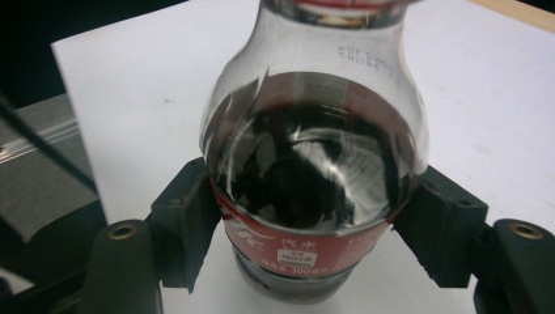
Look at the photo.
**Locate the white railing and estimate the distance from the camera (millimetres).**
I can't see the white railing here.

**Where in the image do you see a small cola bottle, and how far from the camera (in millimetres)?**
(314, 170), 66 mm

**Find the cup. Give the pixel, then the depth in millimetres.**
I can't see the cup here.

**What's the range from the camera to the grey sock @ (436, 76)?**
No grey sock in view, so I can't say.

